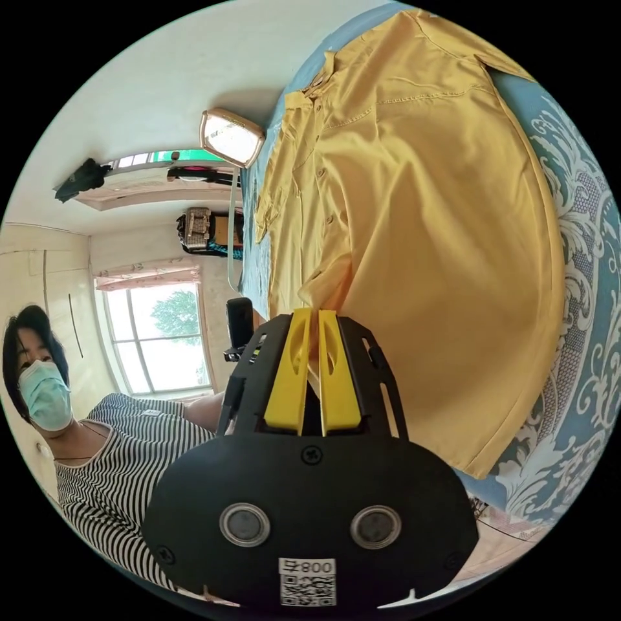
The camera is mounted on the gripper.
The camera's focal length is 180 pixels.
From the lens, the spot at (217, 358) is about 348.3 cm away.
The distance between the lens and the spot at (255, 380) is 7.2 cm.
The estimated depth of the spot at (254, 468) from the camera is 4.0 cm.
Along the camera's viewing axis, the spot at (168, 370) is 318.2 cm out.
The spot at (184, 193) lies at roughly 156.9 cm from the camera.
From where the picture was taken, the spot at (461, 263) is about 11.7 cm away.
